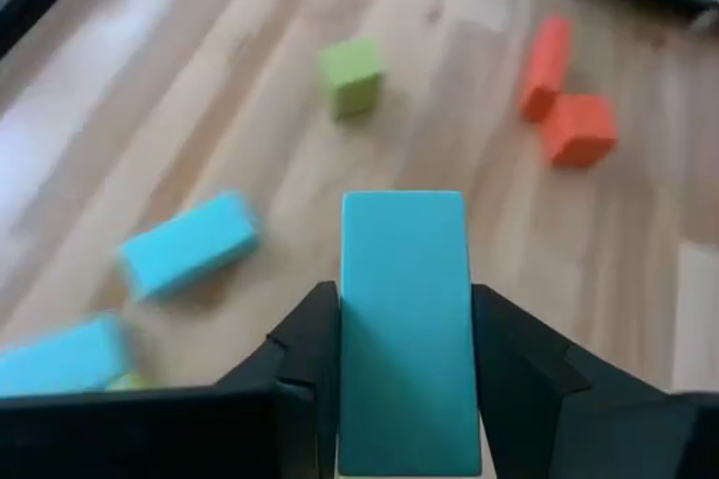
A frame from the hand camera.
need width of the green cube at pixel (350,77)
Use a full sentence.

From the image, the width of the green cube at pixel (350,77) is estimated at 3.2 centimeters.

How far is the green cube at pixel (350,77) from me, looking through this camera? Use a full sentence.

The green cube at pixel (350,77) sits 24.8 centimeters from the camera.

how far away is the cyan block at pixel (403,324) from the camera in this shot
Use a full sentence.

The distance between the lens and the cyan block at pixel (403,324) is 9.3 centimeters.

